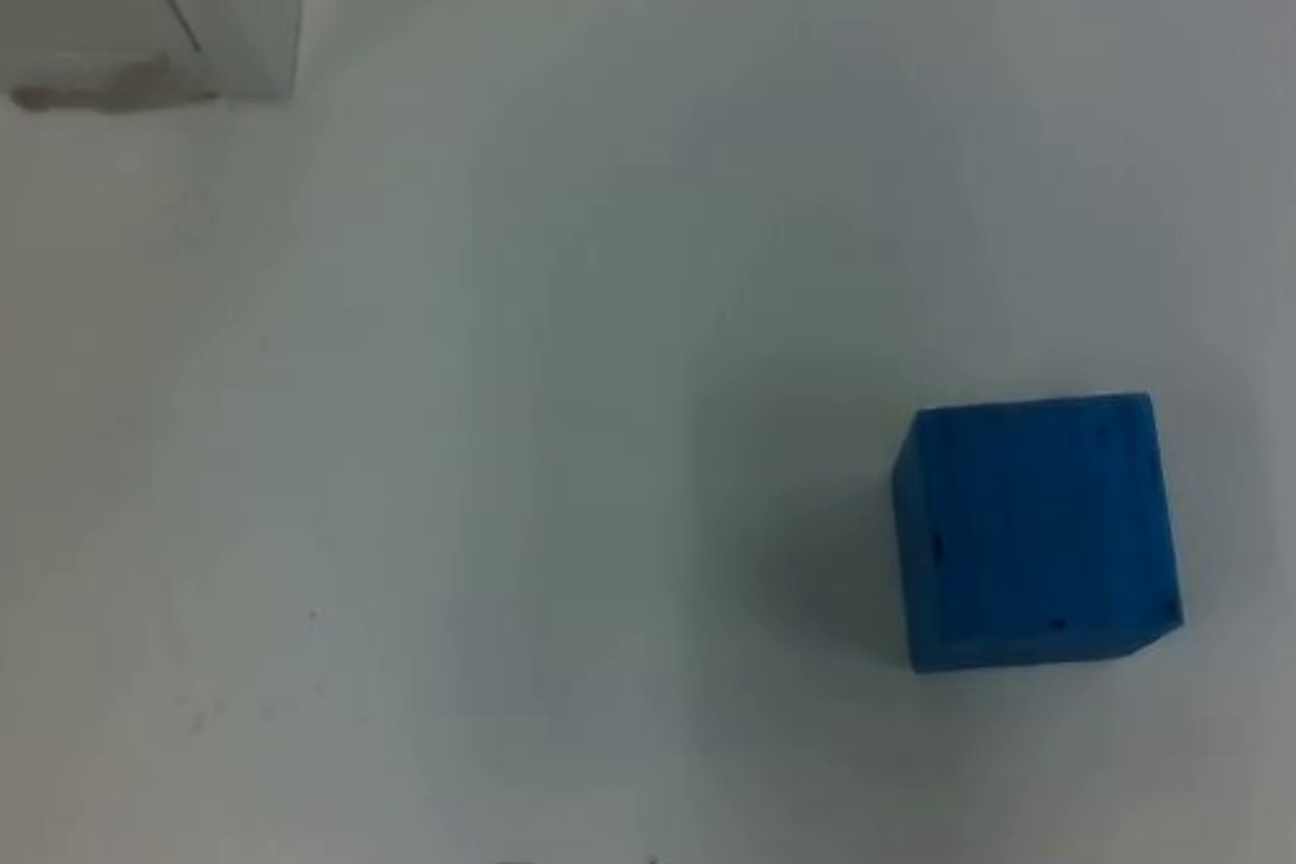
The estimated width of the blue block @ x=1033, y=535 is 2 in.
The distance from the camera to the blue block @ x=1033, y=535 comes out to 12 in.
